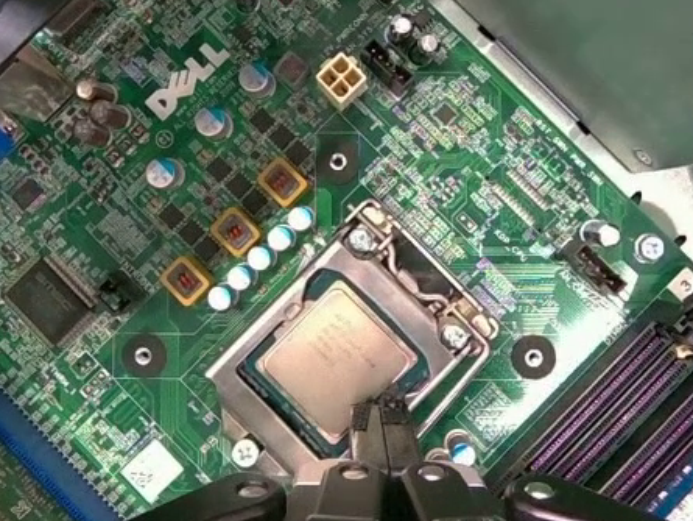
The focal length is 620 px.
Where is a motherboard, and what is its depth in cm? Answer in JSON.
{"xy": [271, 205], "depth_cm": 17.0}
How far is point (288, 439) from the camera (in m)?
0.16
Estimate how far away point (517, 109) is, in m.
0.17
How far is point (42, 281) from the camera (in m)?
0.17
